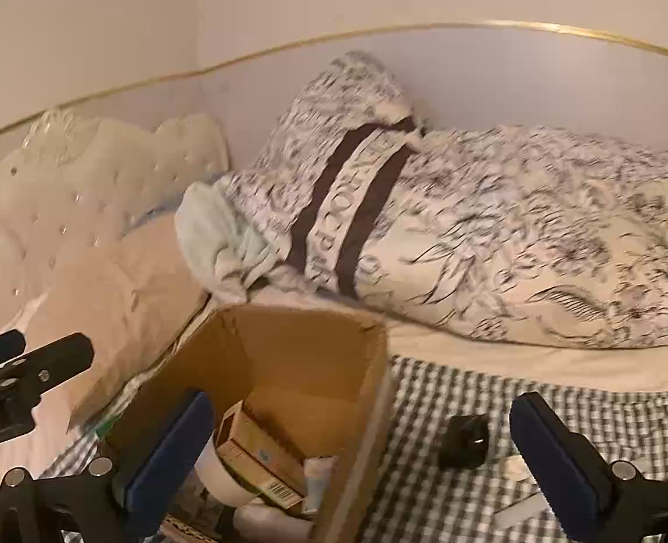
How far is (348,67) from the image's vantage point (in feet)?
2.889

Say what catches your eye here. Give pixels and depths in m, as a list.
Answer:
- white strip (518, 511): 0.275 m
- checked blanket (625, 439): 0.304 m

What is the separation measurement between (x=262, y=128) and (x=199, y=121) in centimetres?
32.3

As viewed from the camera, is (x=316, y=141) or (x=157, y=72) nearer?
(x=316, y=141)

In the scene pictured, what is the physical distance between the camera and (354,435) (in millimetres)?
259

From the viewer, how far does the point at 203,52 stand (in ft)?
4.785

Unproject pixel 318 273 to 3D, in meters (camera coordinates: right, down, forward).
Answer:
(-0.026, 0.003, 0.595)

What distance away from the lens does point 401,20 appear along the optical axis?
101.1cm

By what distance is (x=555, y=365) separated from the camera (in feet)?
1.474

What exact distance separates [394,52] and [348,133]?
0.701 meters

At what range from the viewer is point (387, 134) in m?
0.653

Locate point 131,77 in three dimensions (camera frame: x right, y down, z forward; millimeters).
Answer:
(-901, -850, 1221)

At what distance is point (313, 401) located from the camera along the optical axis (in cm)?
47.1

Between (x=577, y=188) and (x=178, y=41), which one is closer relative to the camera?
(x=577, y=188)

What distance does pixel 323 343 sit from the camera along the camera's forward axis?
42.3cm

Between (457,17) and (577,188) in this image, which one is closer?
(577,188)

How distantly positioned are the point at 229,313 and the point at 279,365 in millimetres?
99

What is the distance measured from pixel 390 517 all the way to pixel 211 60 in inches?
73.01
